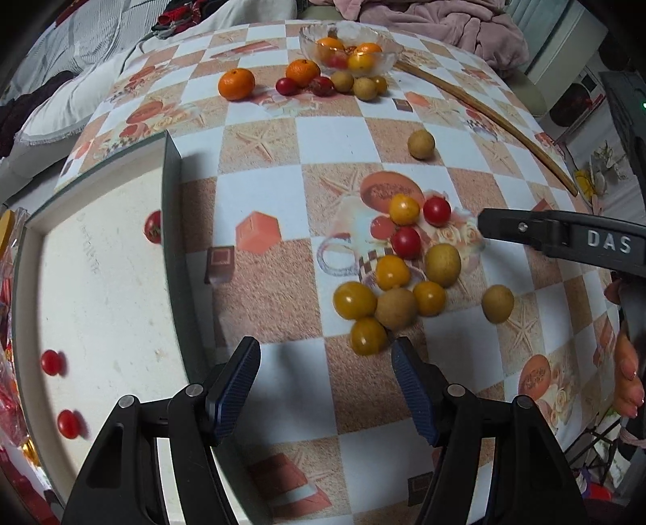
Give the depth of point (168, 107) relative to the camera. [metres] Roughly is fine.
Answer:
0.20 metres
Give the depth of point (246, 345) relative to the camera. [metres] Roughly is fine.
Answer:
0.10 metres
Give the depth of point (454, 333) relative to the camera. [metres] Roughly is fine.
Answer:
0.15 metres
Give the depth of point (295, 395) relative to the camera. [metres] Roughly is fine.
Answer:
0.13 metres
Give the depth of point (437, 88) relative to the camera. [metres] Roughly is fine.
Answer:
0.25 metres
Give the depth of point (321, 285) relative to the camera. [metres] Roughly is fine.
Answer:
0.15 metres
